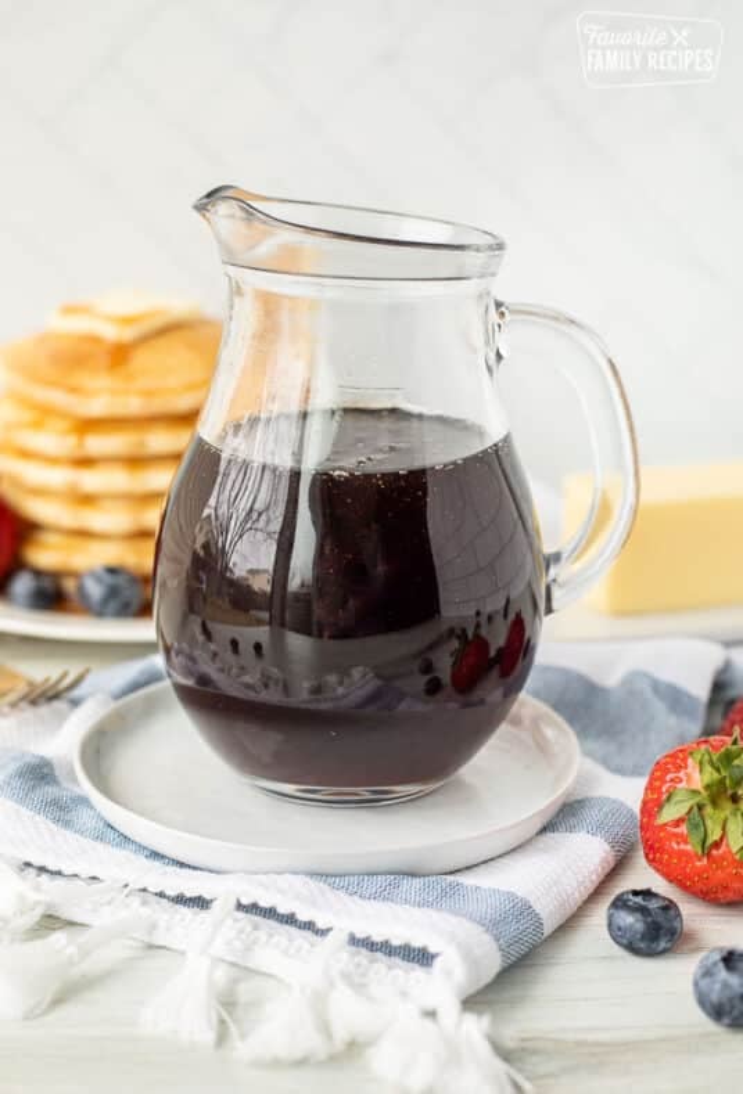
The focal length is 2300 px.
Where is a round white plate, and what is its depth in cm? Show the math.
Position in the image: (316, 837)
Endpoints: (83, 787), (557, 808)
Span in pixels = sqrt((557 - 83)**2 + (808 - 787)**2) = 474 px
Actual span ~ 11.2 cm
Distance from the camera = focal length * actual span / span in pixels = 2300 * 11.2 / 474 = 54.3 cm
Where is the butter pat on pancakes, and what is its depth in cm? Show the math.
Position in the image: (121, 316)
Endpoints: (47, 321), (198, 310)
Span in pixels = sqrt((198 - 47)**2 + (321 - 310)**2) = 151 px
Actual span ~ 5.0 cm
Distance from the camera = focal length * actual span / span in pixels = 2300 * 5.0 / 151 = 76.2 cm
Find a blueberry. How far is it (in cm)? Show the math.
Position in the image: (643, 922)
Endpoints: (607, 910), (679, 934)
Span in pixels = sqrt((679 - 607)**2 + (934 - 910)**2) = 76 px
Actual span ~ 1.6 cm
Distance from the camera = focal length * actual span / span in pixels = 2300 * 1.6 / 76 = 48.4 cm
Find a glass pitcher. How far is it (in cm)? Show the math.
Position in the image: (363, 503)
Endpoints: (347, 802), (384, 212)
Span in pixels = sqrt((384 - 347)**2 + (802 - 212)**2) = 591 px
Actual span ~ 13.3 cm
Distance from the camera = focal length * actual span / span in pixels = 2300 * 13.3 / 591 = 51.8 cm
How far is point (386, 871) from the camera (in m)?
0.514
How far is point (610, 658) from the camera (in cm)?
66.1
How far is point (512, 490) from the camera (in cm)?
52.8
